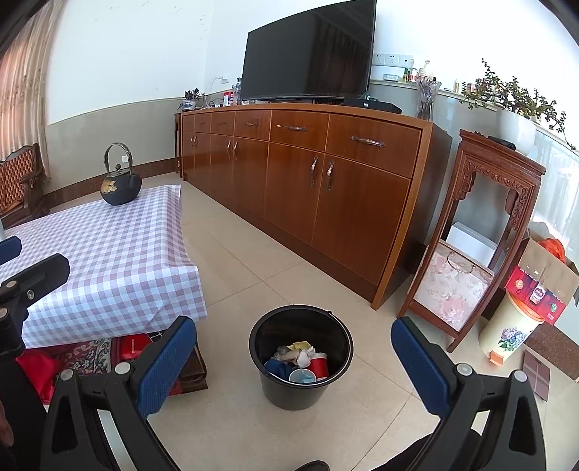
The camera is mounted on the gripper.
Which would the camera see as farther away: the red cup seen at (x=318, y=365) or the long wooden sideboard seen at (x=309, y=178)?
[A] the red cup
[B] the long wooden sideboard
[B]
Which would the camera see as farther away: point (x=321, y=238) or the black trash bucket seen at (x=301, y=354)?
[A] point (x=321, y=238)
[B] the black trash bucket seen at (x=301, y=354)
[A]
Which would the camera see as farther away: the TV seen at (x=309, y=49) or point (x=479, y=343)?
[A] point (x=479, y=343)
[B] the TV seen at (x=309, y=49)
[B]
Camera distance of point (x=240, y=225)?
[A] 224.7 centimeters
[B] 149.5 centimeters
[B]
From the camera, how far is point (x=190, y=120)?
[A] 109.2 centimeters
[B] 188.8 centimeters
[B]
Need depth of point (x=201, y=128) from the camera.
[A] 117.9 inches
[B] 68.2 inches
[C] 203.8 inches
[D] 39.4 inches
[B]
